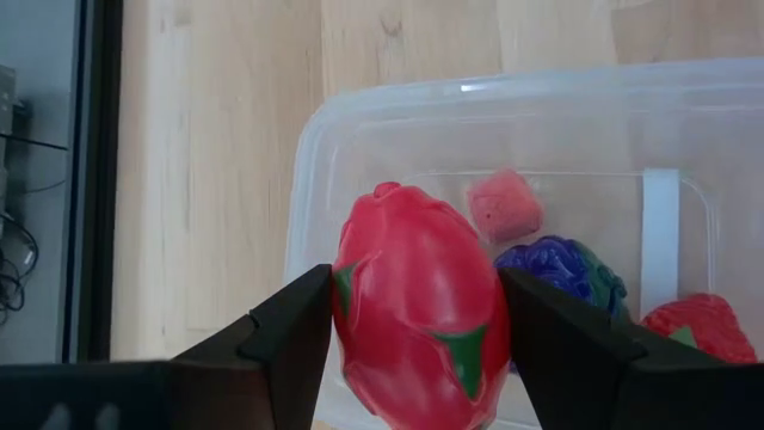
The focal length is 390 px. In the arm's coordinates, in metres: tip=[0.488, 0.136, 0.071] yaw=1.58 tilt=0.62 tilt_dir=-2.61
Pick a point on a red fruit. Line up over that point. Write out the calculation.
Red fruit: pixel (418, 323)
Spot straight below the gripper: (420, 286)
Gap right in the image ≈ 0.006 m
Gap up in the image ≈ -0.008 m
Image right, in the arm's axes = (cos(yaw), sin(yaw)) = (cos(1.58), sin(1.58)) = (-0.009, 1.000)
Image up, in the arm's axes = (-sin(yaw), cos(yaw)) = (-1.000, -0.009)
Move = gap right · image right + gap up · image up = 0.006 · (-0.009, 1.000) + (-0.008) · (-1.000, -0.009) = (0.008, 0.006) m
Goal = tip + move = (0.488, 0.136) + (0.008, 0.006) = (0.496, 0.142) m
Distance to move = √(0.008² + 0.006²) = 0.010 m
Lined up to begin with (within 0.02 m)? 0.010 < 0.02, so yes
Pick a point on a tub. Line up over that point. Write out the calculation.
Tub: pixel (359, 133)
Spot straight below the gripper: (420, 286)
Gap right in the image ≈ -0.042 m
Gap up in the image ≈ 0.072 m
Image right, in the arm's axes = (cos(yaw), sin(yaw)) = (cos(1.58), sin(1.58)) = (-0.009, 1.000)
Image up, in the arm's axes = (-sin(yaw), cos(yaw)) = (-1.000, -0.009)
Move = gap right · image right + gap up · image up = -0.042 · (-0.009, 1.000) + 0.072 · (-1.000, -0.009) = (-0.072, -0.043) m
Goal = tip + move = (0.488, 0.136) + (-0.072, -0.043) = (0.416, 0.093) m
Distance to move = √((-0.072)² + (-0.043)²) = 0.084 m
Lined up to begin with (within 0.02 m)? 0.084 ≥ 0.02, so no
